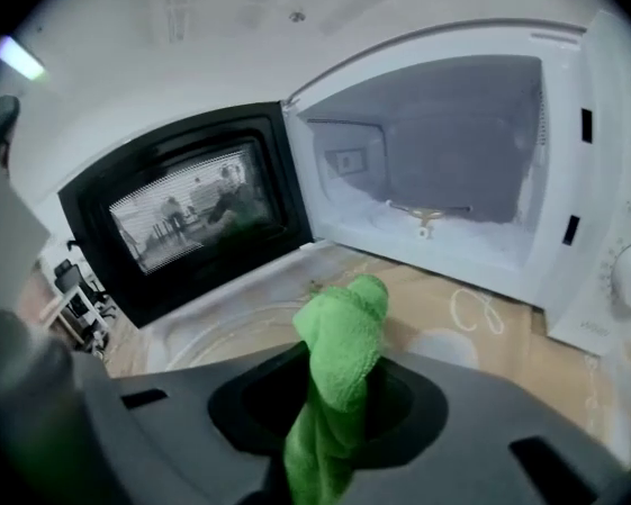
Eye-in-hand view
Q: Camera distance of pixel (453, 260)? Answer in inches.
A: 5.8
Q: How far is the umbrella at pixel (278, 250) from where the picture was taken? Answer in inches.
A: not in this picture
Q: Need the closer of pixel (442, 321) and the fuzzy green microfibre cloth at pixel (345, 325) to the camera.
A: fuzzy green microfibre cloth at pixel (345, 325)
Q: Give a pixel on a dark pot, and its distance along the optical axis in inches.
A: not in this picture
